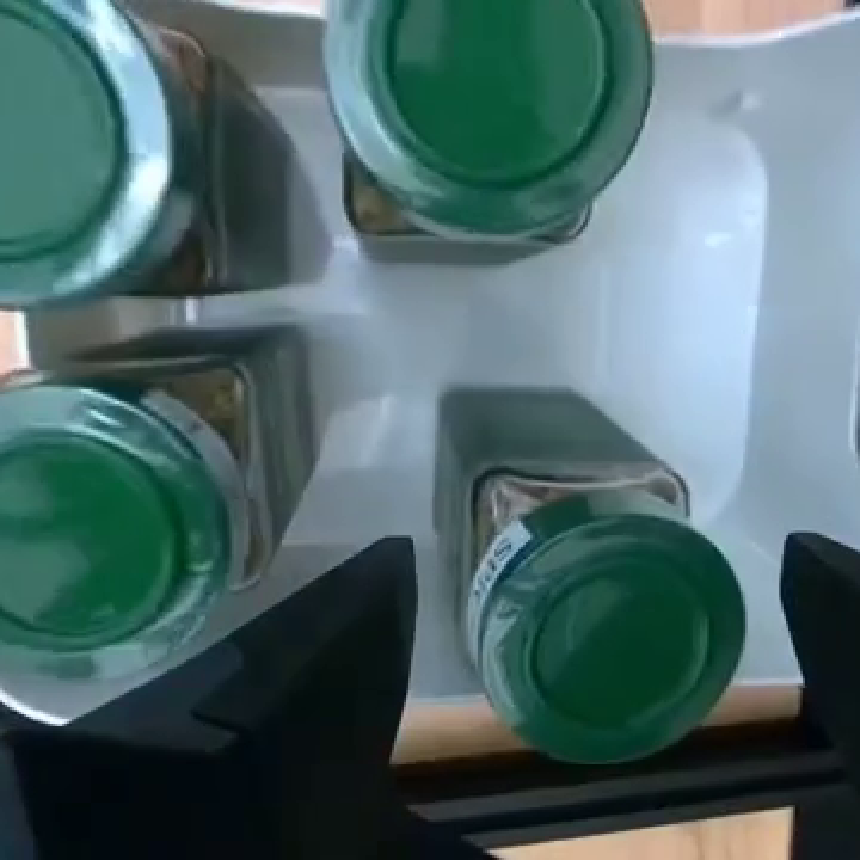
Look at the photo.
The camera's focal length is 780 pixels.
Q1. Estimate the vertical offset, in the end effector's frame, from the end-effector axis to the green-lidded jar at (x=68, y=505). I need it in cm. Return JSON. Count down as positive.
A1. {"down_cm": -1.0}

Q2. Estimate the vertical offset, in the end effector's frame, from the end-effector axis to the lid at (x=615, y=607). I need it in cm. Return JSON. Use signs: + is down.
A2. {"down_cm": 0.7}

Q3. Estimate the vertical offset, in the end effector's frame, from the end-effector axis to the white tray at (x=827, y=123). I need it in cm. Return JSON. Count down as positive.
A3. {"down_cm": -6.3}

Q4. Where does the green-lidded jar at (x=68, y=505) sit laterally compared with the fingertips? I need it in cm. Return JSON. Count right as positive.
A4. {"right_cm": -7.3}

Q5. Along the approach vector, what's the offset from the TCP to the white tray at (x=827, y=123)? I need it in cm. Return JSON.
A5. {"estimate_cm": 9.8}

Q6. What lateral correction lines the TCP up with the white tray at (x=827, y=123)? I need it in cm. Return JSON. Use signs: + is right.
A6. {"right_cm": 6.2}

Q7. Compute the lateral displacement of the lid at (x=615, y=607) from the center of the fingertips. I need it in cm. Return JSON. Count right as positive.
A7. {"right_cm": 0.4}

